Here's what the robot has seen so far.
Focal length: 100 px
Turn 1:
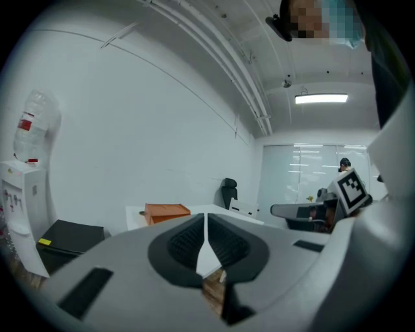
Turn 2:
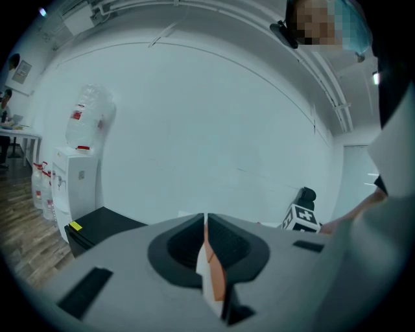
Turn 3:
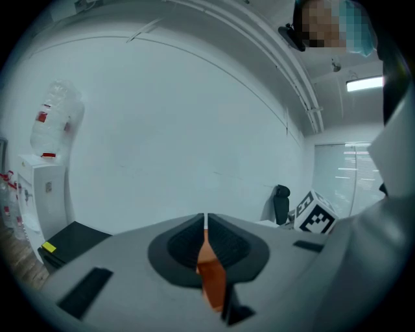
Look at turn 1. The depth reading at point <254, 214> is 40.6 inches.
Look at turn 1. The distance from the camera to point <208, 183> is 57.8 inches.
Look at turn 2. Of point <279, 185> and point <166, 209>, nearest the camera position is point <166, 209>.
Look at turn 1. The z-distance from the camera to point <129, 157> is 28.5 inches.
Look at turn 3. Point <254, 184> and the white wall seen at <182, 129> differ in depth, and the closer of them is the white wall seen at <182, 129>.
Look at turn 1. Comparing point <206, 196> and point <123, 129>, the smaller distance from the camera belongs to point <123, 129>.
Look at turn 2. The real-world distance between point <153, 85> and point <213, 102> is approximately 20.5 inches.
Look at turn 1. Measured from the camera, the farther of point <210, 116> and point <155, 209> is point <210, 116>.
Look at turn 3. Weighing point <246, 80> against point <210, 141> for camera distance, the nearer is point <210, 141>.
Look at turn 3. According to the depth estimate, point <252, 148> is 39.0 inches from the camera.
